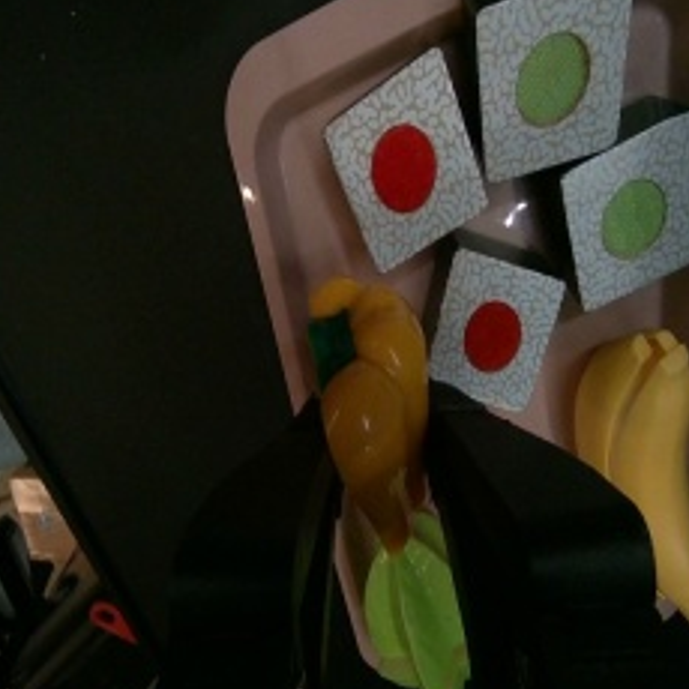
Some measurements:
Q1. Could you estimate how far the spot at (x=432, y=193) is from the camera?
A1. Approx. 14.3 cm

Q2. What's the camera depth reading for the pale pink rectangular tray at (x=277, y=205)?
A2. Approx. 16.3 cm

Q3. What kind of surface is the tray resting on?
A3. A dark, black surface

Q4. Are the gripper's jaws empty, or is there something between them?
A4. There is a shiny orange-yellow object between the jaws.

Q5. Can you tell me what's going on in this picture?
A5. A black gripper is over a pink tray that holds four pale patterned blocks with red or green ovals, a bunch of toy bananas, and shiny orange-yellow and green items.

Q6. What is the distance between the camera and the yellow banana at (x=660, y=459)?
A6. Approx. 14.9 cm

